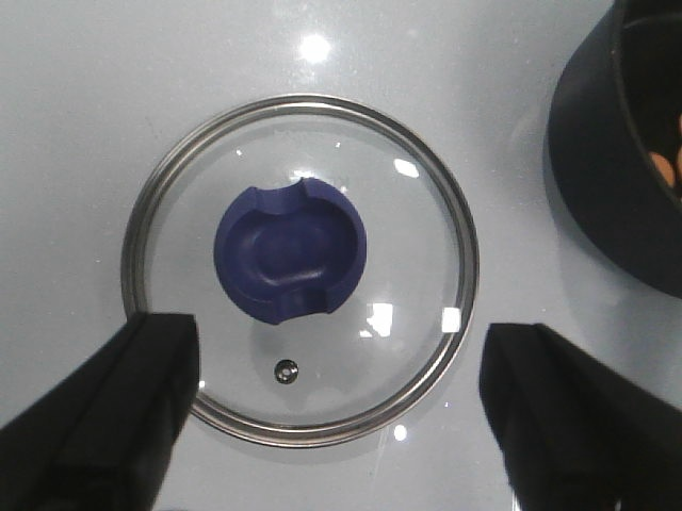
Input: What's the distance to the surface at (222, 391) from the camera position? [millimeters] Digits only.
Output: 253
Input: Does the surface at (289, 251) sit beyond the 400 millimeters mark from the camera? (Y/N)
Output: N
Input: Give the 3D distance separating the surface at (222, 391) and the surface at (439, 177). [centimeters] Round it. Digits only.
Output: 15
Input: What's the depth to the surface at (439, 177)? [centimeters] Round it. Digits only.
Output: 27
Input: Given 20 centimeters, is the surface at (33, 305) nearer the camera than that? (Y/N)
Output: N
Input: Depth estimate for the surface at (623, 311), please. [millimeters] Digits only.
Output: 255
